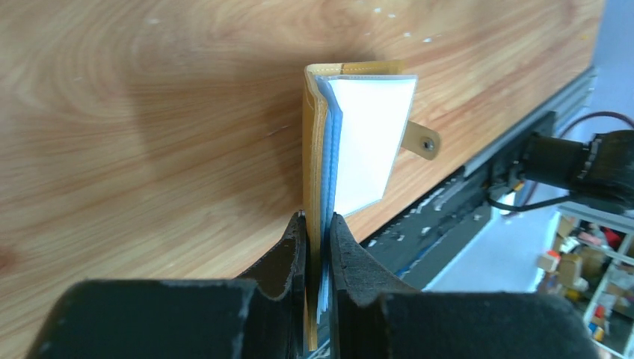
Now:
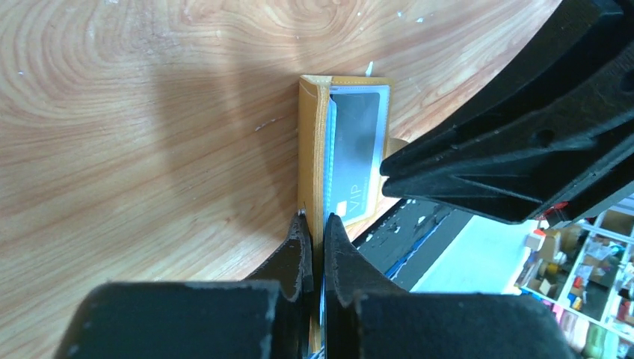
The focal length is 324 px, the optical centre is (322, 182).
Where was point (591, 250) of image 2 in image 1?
[614, 279]
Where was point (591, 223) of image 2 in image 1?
[615, 249]
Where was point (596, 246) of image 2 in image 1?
[621, 274]
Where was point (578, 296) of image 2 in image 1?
[599, 326]
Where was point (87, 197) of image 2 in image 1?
[120, 185]
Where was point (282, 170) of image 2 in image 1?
[290, 172]
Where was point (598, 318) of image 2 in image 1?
[621, 351]
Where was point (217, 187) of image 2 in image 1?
[231, 184]
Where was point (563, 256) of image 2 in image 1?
[584, 282]
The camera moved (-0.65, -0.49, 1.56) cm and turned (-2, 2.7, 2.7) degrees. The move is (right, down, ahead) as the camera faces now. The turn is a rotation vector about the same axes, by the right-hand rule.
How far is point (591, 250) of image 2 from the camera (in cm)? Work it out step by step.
Same point in image 1: (614, 279)
Lens distortion: small
Corrected for the turn = (614, 279) rotated by (2, -2.7, -2.7) degrees = (589, 250)
Shift in x = 589 − 591 = -2 px, too small to triangulate
Estimated depth ≈ 406.8 cm
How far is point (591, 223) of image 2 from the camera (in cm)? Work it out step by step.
Same point in image 1: (615, 249)
Lens distortion: small
Corrected for the turn = (615, 249) rotated by (2, -2.7, -2.7) degrees = (589, 222)
Shift in x = 589 − 591 = -2 px, too small to triangulate
Estimated depth ≈ 421.7 cm
